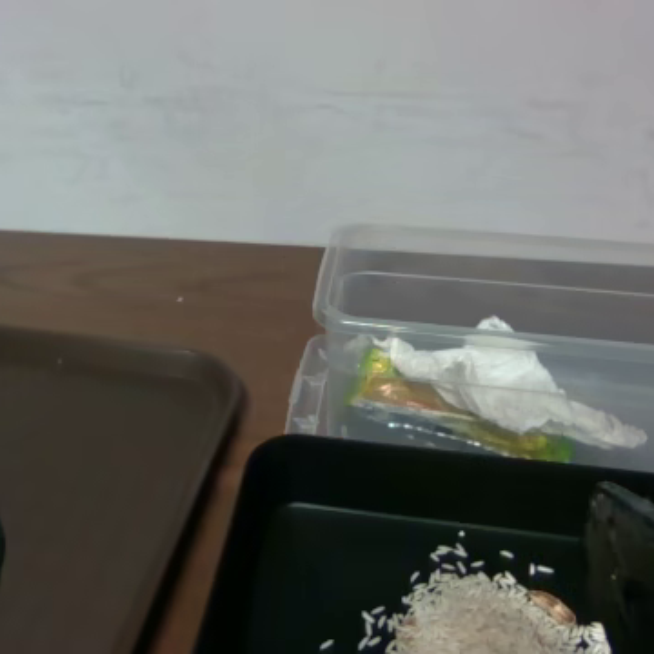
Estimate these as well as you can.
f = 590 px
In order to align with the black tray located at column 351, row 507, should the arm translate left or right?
right
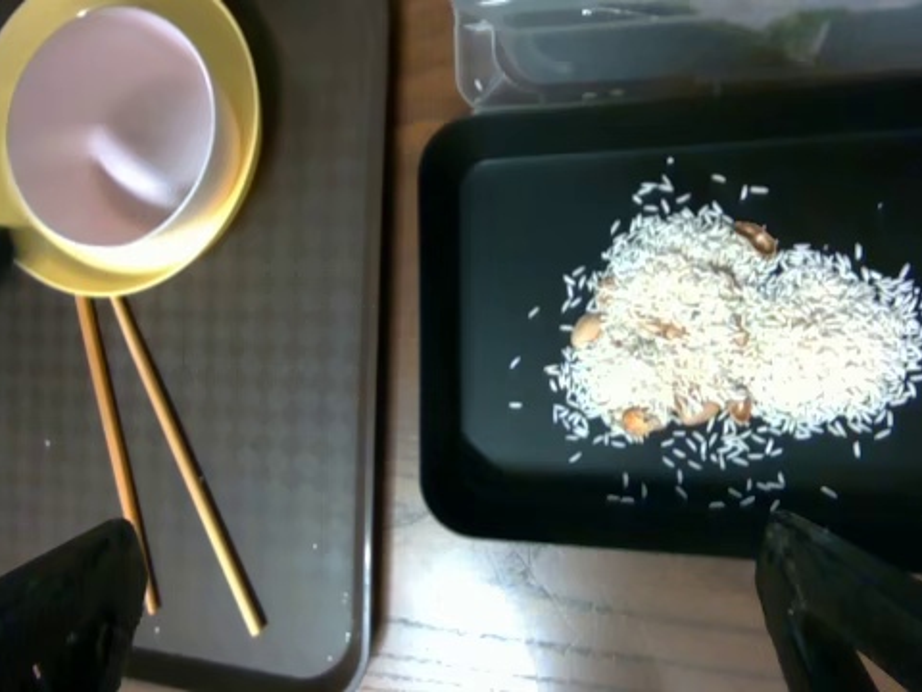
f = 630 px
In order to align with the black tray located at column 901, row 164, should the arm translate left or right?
right
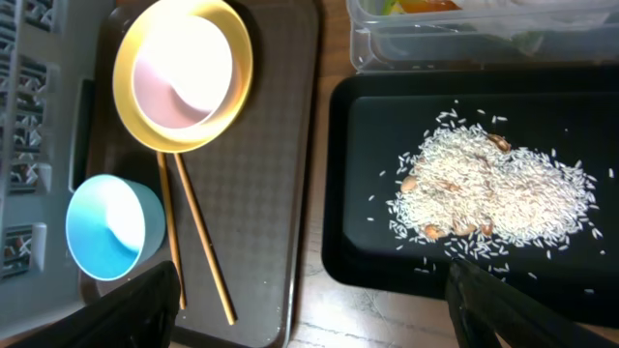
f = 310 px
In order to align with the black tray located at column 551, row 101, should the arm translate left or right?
right
